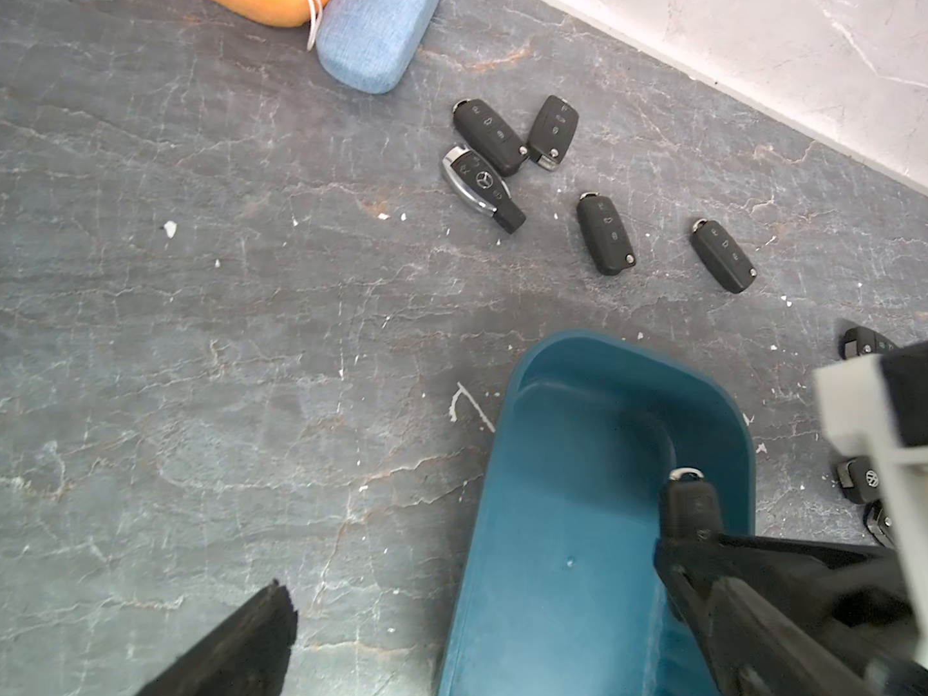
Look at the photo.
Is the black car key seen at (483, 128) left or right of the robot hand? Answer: left
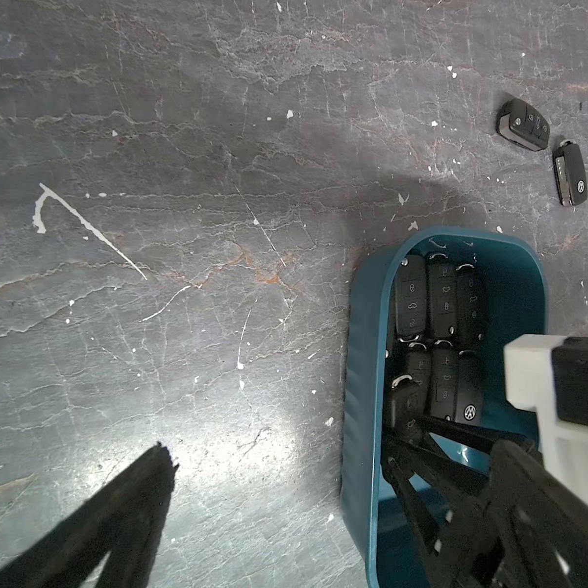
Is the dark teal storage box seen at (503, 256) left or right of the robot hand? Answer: right
